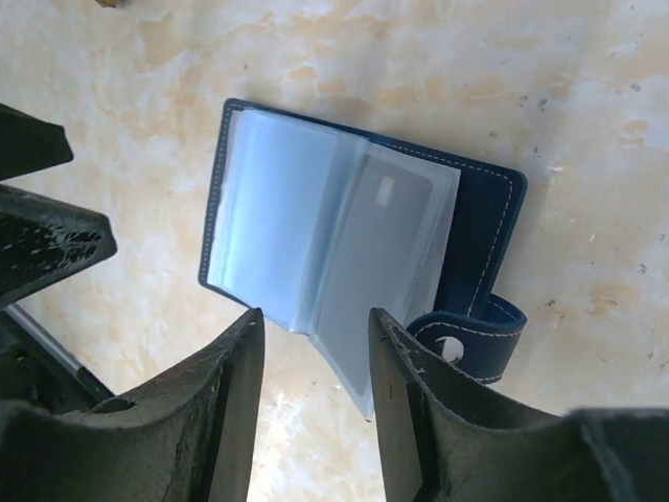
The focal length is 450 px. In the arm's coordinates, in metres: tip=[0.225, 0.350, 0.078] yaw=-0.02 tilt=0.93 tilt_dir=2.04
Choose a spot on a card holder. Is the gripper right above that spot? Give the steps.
Card holder: at (467, 324)
Where the gripper would land: (370, 297)
Gap right in the picture: about 0.047 m
Gap up in the picture: about 0.002 m
Picture right, in the arm's axes = (cos(yaw), sin(yaw)) = (cos(-0.02), sin(-0.02)) = (1.000, -0.020)
Picture up, in the arm's axes = (-sin(yaw), cos(yaw)) = (0.020, 1.000)
Move = gap right * picture right + gap up * picture up = 0.047 * (1.000, -0.020) + 0.002 * (0.020, 1.000) = (0.047, 0.001) m
Goal = tip + move = (0.225, 0.350) + (0.047, 0.001) = (0.272, 0.351) m
Length of the move = sqrt(0.047^2 + 0.001^2) = 0.047 m
Lined up (within 0.02 m)? 0.047 >= 0.02, so no
